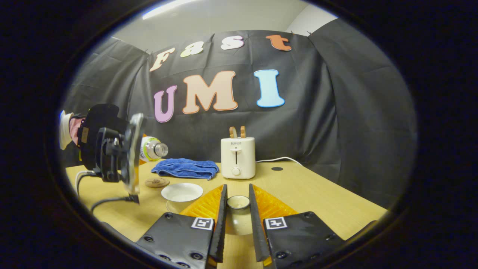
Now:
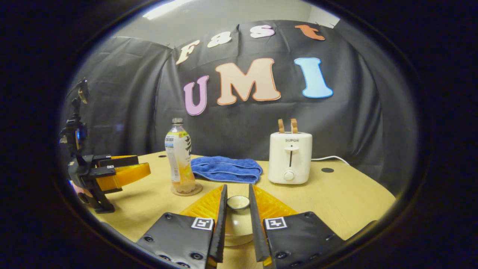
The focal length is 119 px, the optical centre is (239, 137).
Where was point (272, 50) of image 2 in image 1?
[236, 62]
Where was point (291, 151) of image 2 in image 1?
[236, 152]
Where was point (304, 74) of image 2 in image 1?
[260, 86]
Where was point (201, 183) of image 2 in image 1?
[168, 179]
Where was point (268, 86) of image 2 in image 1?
[227, 97]
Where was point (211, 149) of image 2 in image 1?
[176, 151]
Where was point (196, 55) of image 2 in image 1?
[169, 64]
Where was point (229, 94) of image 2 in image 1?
[193, 104]
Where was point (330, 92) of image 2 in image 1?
[282, 101]
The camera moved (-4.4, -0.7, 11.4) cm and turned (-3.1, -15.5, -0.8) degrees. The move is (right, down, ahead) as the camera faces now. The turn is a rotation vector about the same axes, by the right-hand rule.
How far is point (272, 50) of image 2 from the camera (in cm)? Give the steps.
Same point in image 1: (236, 62)
Lens distortion: too large to triangulate
Depth by eye ≈ 59.2 cm
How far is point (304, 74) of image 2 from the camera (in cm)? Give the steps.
Same point in image 1: (260, 86)
Lens distortion: too large to triangulate
Depth by eye ≈ 54.8 cm
